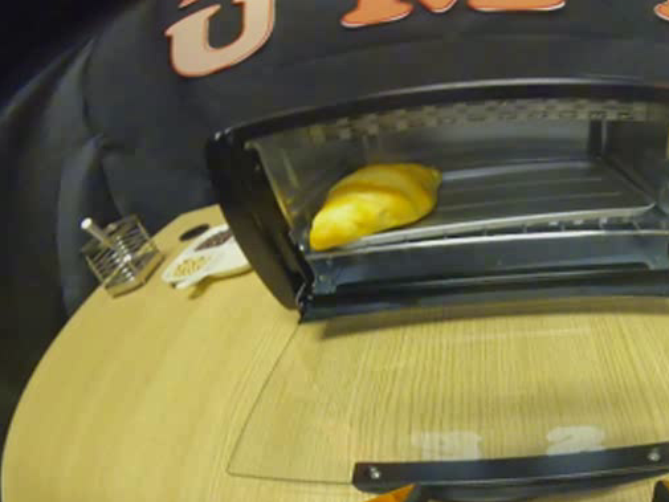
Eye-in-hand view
* **the food @ (372, 203) camera depth:** 28.3 cm
* **line length the food @ (372, 203) to the surface at (360, 178):** 3.8 cm
* **estimated depth of the surface at (635, 47):** 51.9 cm
* **farthest of the handle @ (517, 470) and the surface at (391, 203):** the surface at (391, 203)
* **the surface at (410, 298) depth from viewpoint:** 30.0 cm
* **depth at the surface at (595, 347):** 24.6 cm
* **the handle @ (517, 470) distance from the surface at (635, 47):** 73.2 cm
